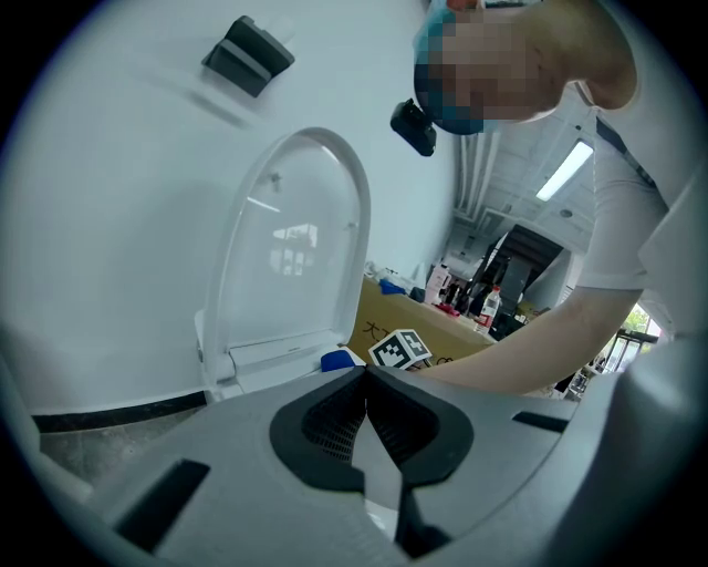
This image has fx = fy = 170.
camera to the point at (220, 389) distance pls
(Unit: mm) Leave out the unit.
207
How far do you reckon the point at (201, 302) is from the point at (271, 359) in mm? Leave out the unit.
229
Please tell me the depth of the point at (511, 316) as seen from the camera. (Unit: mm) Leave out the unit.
2295
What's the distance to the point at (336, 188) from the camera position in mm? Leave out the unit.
382
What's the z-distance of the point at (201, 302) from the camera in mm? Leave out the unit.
318
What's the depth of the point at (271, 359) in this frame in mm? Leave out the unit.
303
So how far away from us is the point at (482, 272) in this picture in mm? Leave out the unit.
3560
